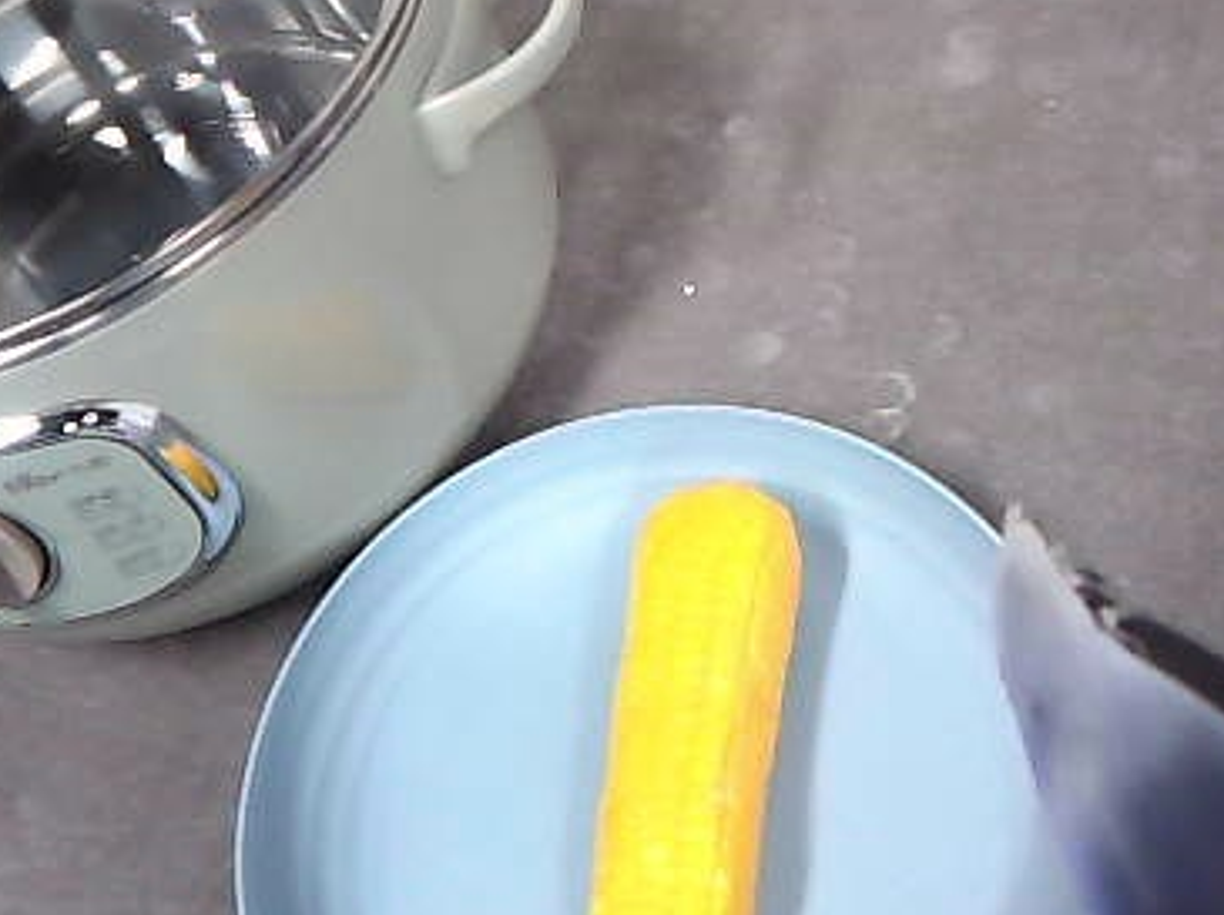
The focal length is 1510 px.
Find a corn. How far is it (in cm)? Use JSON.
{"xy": [702, 759], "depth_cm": 32.8}
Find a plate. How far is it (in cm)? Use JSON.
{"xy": [397, 846], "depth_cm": 37.5}
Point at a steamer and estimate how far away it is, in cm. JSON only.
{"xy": [363, 310], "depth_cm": 37.5}
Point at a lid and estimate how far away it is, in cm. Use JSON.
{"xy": [129, 105], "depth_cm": 51.0}
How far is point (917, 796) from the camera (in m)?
0.344
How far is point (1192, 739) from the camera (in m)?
0.104
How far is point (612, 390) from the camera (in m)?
0.453
